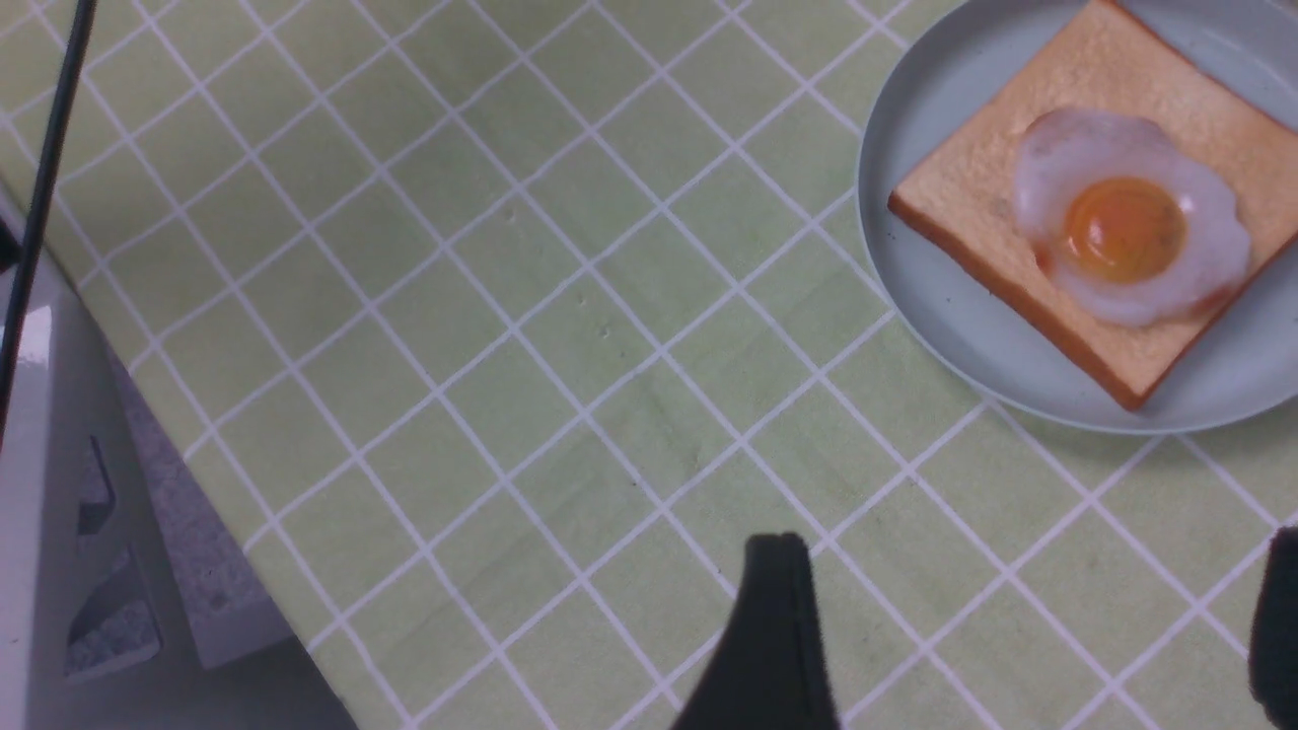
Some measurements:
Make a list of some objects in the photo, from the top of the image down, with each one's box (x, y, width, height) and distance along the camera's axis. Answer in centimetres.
- bread slice: [888, 0, 410, 411]; 34.3 cm
- gray plate: [859, 0, 439, 433]; 32.6 cm
- fried egg: [1014, 108, 237, 219]; 32.0 cm

